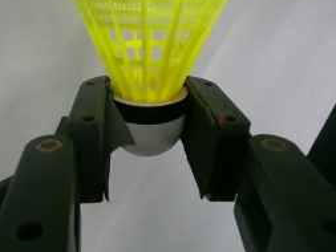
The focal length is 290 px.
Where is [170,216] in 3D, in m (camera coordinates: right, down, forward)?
(0.001, 0.053, 0.170)

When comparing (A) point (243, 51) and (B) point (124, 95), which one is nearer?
(B) point (124, 95)

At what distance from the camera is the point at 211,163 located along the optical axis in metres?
0.08

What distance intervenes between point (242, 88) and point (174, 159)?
0.190 ft

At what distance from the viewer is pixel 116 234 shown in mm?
160

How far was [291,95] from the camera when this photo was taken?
189 mm

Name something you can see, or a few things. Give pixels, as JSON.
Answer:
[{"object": "yellow shuttlecock", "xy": [152, 33]}]

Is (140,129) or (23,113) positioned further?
(23,113)

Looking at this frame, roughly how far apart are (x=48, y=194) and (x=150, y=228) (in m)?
0.12

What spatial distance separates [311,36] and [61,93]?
6.07 inches

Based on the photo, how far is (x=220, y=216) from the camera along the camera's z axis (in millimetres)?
183

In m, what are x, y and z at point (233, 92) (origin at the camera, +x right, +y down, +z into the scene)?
(0.037, -0.020, 0.173)

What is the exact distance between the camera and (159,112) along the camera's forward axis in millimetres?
92

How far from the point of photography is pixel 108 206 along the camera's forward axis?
0.510ft

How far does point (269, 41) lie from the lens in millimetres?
177

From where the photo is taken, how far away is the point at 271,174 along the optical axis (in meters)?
0.07

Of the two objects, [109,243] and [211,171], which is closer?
[211,171]
